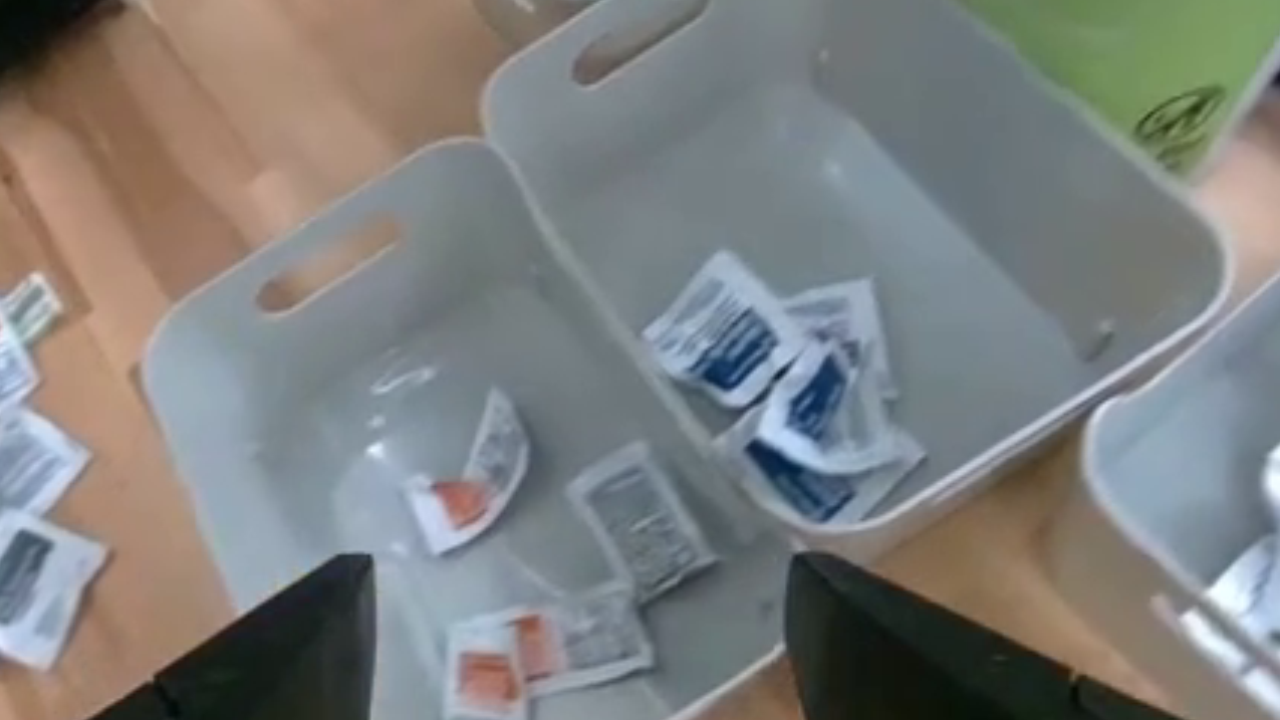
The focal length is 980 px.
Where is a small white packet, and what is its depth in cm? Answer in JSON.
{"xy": [621, 492], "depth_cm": 33.5}
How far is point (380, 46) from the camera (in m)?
0.458
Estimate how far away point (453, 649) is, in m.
0.330
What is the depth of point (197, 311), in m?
0.320
